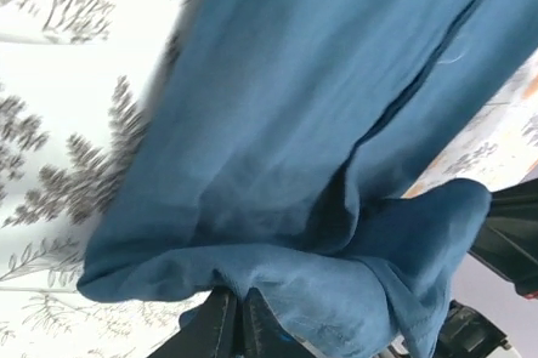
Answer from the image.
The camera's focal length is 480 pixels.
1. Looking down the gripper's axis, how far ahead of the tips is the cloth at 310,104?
Approximately 70 millimeters
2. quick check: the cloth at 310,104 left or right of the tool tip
Right
